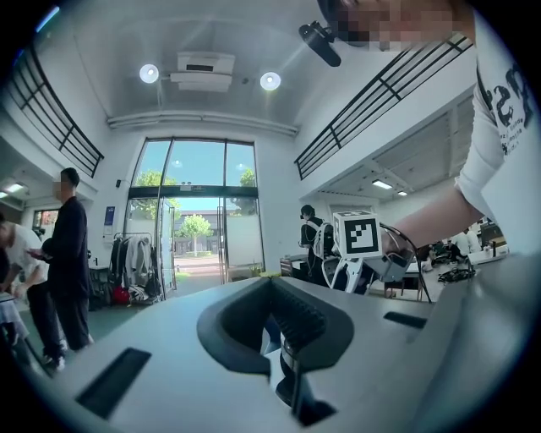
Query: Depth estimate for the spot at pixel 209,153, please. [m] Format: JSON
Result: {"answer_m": 4.062}
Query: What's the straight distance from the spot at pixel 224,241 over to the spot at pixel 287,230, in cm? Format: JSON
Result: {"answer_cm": 198.2}
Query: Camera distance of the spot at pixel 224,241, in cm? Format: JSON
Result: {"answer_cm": 352.8}
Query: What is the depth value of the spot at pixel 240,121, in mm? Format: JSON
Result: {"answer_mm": 3903}
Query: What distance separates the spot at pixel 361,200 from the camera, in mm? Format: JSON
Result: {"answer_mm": 5631}
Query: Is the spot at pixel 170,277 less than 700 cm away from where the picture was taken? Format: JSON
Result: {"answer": true}
